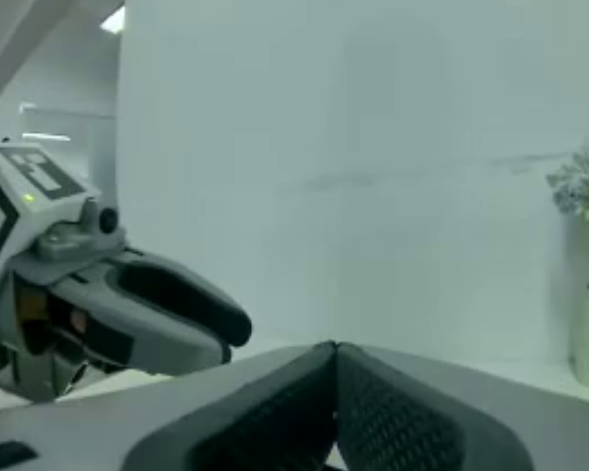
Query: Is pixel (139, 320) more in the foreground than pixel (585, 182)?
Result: Yep.
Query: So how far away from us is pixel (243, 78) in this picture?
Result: 0.612 m.
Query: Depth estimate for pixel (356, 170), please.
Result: 0.499 m.
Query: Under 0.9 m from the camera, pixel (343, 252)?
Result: Yep.
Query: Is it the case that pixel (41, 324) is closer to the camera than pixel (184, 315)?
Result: Yep.
